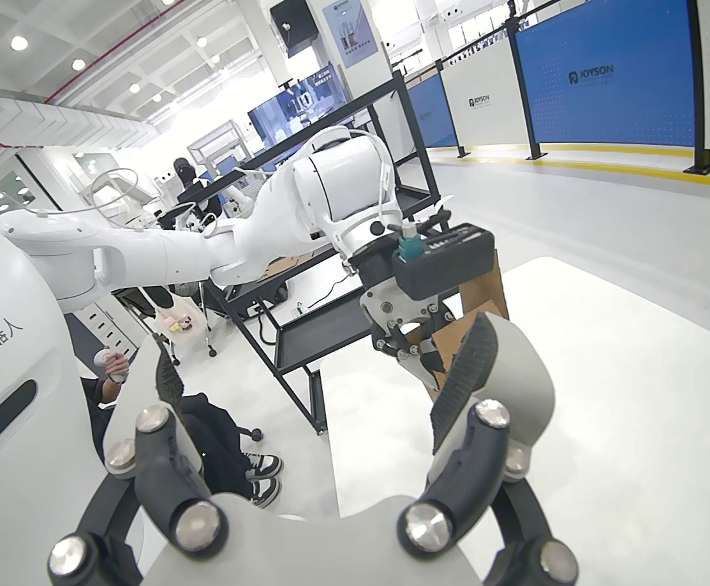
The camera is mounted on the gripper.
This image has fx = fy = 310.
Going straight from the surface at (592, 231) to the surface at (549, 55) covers 1.7 m.
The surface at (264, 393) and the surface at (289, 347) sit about 0.6 m from each other.
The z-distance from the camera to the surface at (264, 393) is 1.6 m.
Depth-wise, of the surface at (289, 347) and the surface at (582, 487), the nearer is the surface at (582, 487).
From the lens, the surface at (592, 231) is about 2.0 m away.
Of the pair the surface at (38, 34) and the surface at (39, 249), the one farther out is the surface at (38, 34).
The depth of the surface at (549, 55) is 2.5 m.
